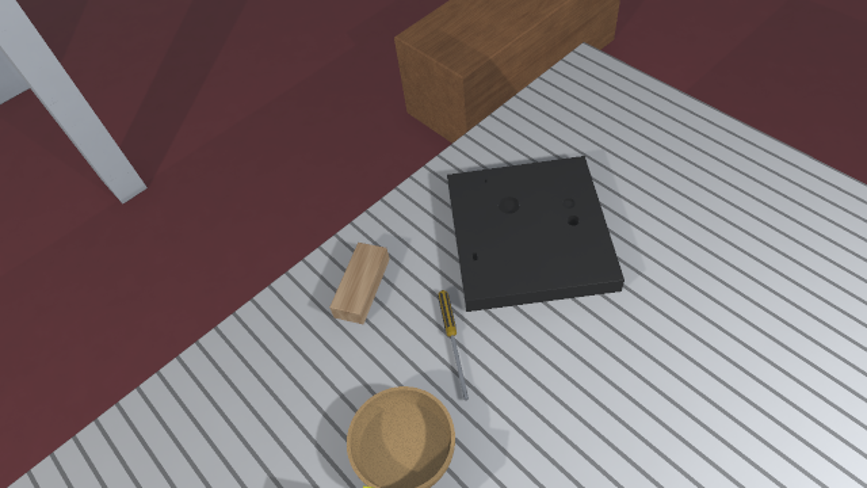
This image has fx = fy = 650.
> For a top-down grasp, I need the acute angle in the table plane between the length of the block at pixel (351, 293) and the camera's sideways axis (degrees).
73
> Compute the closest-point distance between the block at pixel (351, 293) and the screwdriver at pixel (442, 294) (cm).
8
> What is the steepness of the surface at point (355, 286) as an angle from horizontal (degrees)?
0
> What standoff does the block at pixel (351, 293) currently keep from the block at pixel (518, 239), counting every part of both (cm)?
9
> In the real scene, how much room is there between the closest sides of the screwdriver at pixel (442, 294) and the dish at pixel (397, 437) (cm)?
3
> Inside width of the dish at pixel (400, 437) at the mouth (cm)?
11
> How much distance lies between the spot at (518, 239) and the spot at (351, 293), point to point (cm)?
22
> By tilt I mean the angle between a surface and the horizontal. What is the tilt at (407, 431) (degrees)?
0
